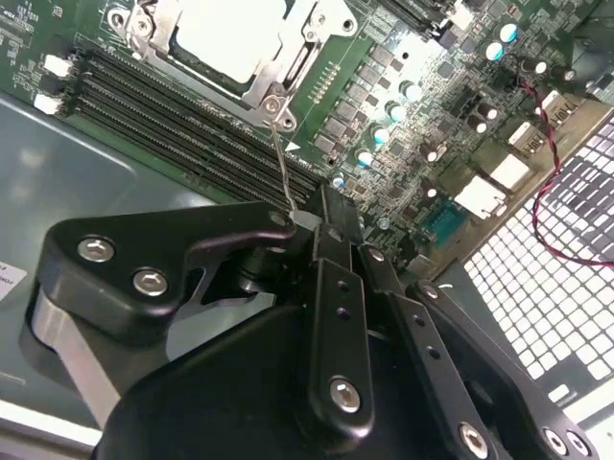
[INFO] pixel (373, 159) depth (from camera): 219 millimeters
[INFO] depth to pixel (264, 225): 105 millimeters
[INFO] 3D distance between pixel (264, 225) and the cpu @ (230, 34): 120 millimeters
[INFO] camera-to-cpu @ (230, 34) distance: 179 millimeters
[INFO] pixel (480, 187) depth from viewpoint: 196 millimeters
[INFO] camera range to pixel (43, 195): 223 millimeters
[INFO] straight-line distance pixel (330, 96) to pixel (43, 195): 178 millimeters
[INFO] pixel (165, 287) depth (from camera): 70 millimeters
